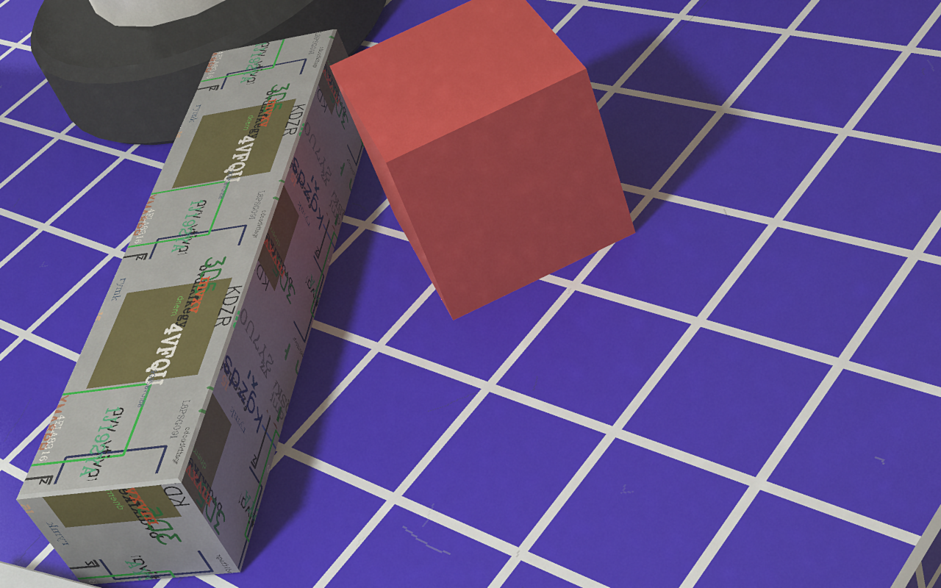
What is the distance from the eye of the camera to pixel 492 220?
1.331 ft

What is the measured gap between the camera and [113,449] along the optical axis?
0.366 meters

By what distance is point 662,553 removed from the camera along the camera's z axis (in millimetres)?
340

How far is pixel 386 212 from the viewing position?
1.538 ft

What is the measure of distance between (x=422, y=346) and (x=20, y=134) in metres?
0.243

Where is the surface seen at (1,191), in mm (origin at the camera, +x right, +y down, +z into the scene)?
(-175, -38, 551)

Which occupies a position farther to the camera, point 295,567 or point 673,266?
point 673,266

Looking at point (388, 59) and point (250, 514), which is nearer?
point (250, 514)

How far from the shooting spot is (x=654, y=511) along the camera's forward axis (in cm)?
34.9

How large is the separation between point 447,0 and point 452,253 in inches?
7.03

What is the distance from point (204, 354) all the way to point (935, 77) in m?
0.227

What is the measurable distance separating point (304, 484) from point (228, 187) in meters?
0.098

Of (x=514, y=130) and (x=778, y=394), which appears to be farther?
(x=514, y=130)

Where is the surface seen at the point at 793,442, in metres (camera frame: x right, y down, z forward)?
(0.077, 0.035, 0.352)

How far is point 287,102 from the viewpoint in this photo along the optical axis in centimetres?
46.2

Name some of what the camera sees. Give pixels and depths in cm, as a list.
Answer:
- box [203, 326]: 39.1 cm

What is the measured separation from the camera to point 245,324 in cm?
39.4

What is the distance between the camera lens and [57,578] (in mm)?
347
